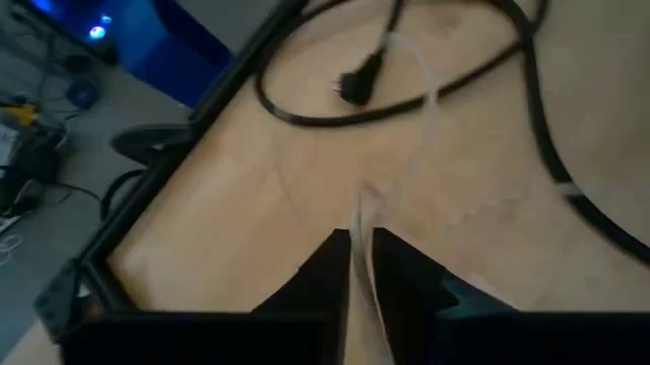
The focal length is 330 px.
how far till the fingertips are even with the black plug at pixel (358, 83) The black plug at pixel (358, 83): 23.3 centimeters.
